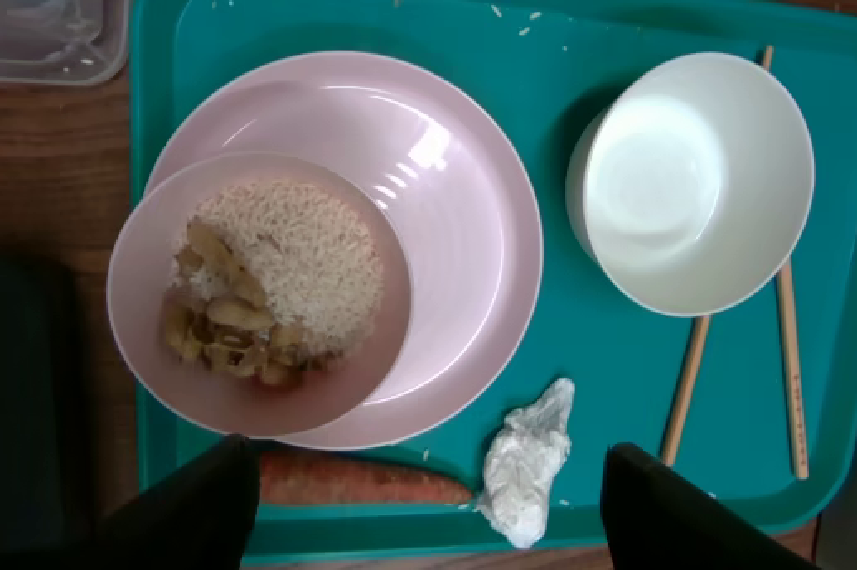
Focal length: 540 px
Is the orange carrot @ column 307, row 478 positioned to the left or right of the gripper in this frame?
For the orange carrot @ column 307, row 478, it's left.
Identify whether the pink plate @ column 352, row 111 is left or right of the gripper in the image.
Left for the pink plate @ column 352, row 111.
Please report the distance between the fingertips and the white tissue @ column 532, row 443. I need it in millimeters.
207 millimeters from the fingertips.
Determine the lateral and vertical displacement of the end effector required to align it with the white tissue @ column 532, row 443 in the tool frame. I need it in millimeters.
To line the gripper up with the white tissue @ column 532, row 443 in its own frame, it should move 54 millimeters to the right and 135 millimeters down.
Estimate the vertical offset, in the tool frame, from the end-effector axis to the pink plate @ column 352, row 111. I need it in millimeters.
For the arm to point straight at the pink plate @ column 352, row 111, its up/down shift in the gripper frame is 29 millimeters up.
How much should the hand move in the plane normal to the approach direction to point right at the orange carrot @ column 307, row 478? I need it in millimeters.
Shift 60 millimeters to the left and 132 millimeters down.
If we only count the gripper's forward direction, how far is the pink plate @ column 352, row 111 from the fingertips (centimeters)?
18.9 centimeters ahead.
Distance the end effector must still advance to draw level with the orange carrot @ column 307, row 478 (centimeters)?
12.0 centimeters more.
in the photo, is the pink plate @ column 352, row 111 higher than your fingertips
Yes.
